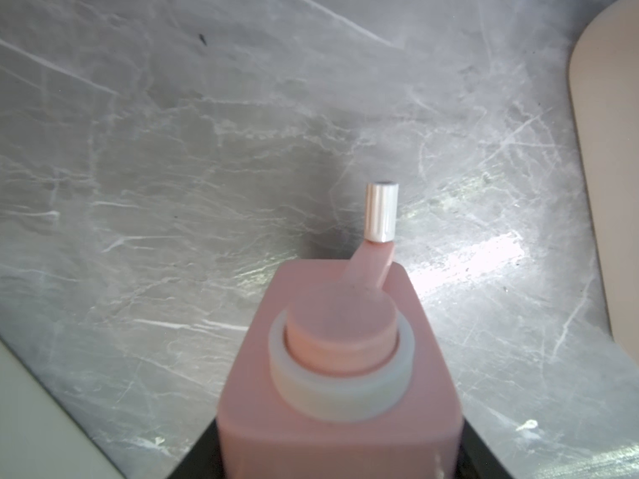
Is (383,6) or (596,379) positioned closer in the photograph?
(383,6)

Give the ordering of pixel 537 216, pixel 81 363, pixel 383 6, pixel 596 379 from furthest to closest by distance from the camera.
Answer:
1. pixel 81 363
2. pixel 596 379
3. pixel 537 216
4. pixel 383 6

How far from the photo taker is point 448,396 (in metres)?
0.063

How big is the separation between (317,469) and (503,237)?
0.134 metres

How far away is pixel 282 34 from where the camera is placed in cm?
12.2

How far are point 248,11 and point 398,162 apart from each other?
88 millimetres

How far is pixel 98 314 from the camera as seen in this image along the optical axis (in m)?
0.177

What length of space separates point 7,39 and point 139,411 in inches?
7.92

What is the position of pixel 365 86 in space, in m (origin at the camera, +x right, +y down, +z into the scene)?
(0.021, -0.064, 0.125)

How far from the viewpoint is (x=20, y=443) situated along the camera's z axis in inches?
6.92

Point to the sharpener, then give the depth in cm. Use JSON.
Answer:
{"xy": [339, 380], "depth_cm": 5.9}

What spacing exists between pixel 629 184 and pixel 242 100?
0.161 meters

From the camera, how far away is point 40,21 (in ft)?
0.427

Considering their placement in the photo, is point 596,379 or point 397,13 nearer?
point 397,13

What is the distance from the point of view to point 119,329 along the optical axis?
0.179 meters

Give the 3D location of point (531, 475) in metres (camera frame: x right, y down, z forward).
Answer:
(0.149, 0.155, 0.190)

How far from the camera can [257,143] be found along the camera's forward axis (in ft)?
0.451

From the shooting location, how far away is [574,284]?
0.144 meters
